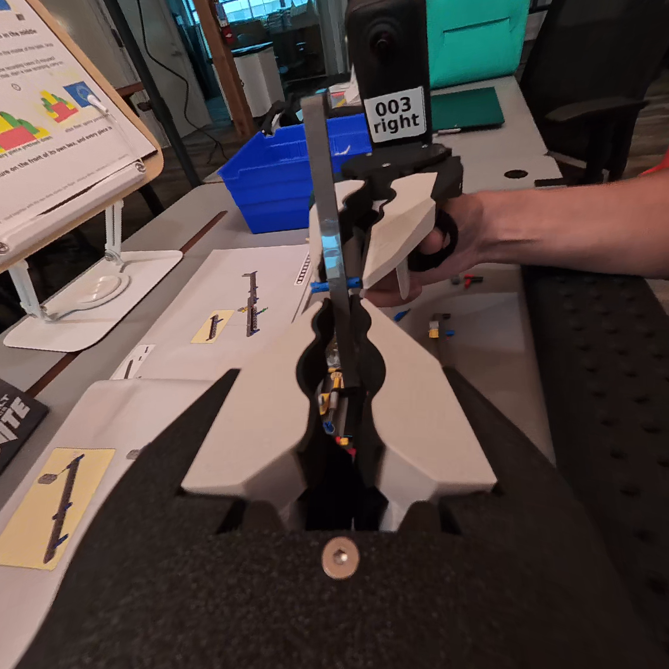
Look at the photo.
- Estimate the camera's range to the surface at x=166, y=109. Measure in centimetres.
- 68.7 cm
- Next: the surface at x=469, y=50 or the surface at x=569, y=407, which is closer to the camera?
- The surface at x=569, y=407
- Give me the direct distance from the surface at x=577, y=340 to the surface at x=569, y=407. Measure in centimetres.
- 6.4 cm
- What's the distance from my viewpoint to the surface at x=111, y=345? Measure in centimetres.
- 39.3 cm
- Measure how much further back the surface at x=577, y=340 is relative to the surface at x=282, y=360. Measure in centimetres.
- 14.1 cm
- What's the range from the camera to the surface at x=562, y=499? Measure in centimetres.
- 5.9 cm
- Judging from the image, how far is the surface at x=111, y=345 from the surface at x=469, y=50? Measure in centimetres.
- 128.3 cm
